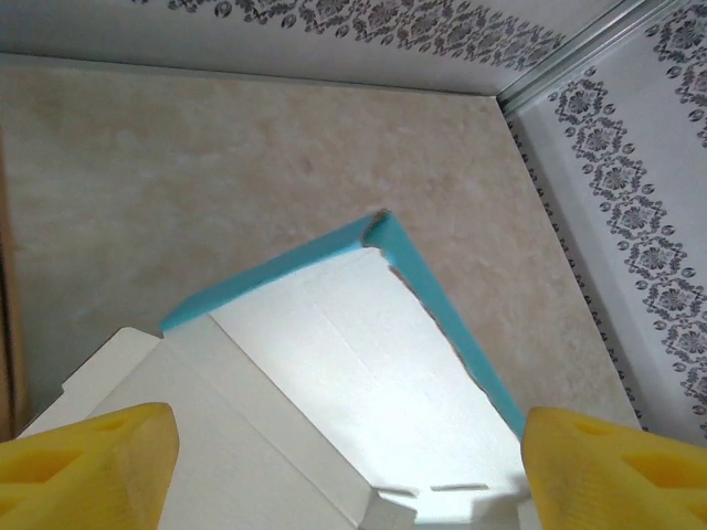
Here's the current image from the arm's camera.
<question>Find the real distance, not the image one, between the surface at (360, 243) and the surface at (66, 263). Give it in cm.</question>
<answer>Approximately 19.1 cm.</answer>
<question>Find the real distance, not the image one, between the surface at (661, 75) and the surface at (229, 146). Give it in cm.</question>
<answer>Approximately 54.0 cm.</answer>
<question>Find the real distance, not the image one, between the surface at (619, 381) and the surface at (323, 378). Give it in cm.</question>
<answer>Approximately 50.0 cm.</answer>
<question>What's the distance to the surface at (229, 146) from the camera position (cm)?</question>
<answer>Approximately 34.0 cm.</answer>
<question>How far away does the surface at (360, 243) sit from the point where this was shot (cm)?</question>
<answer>Approximately 16.1 cm.</answer>
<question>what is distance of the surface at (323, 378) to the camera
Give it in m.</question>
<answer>Approximately 0.242 m.</answer>
